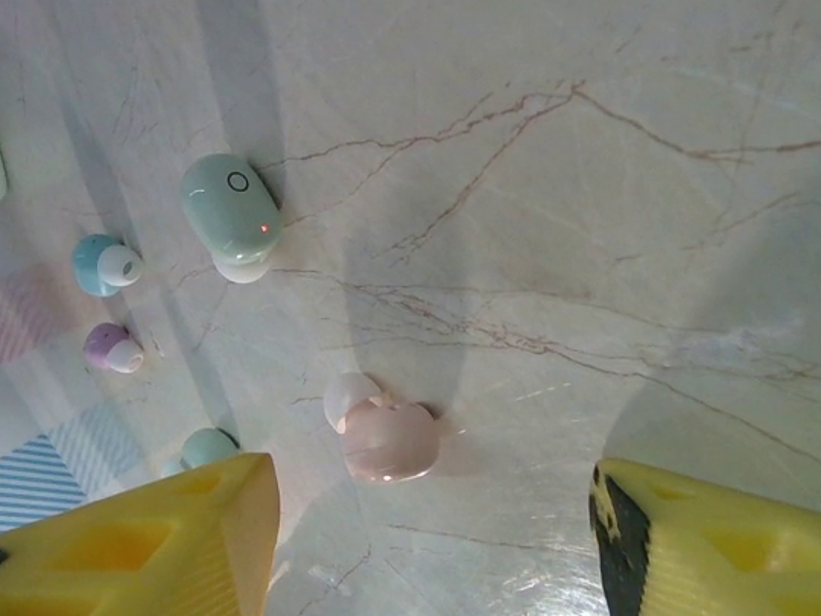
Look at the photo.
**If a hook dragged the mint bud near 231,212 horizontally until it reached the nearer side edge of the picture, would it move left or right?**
left

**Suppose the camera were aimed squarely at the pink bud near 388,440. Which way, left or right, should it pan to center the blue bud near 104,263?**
left

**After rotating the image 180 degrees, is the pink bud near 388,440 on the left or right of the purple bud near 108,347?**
left

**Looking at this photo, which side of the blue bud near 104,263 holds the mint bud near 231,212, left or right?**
right

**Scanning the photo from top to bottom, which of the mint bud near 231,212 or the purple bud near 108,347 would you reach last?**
the purple bud

